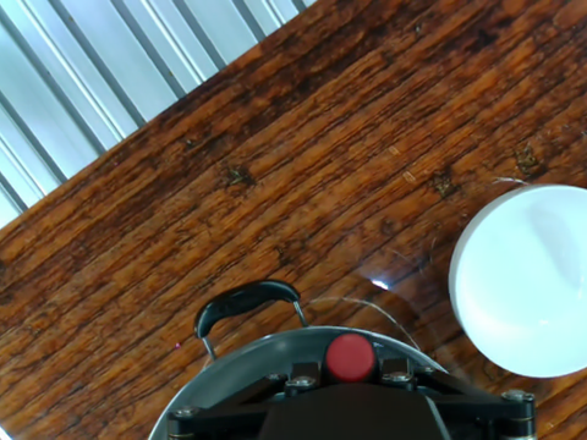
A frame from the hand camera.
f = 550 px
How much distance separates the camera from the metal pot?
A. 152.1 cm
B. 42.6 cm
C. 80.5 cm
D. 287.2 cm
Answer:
B
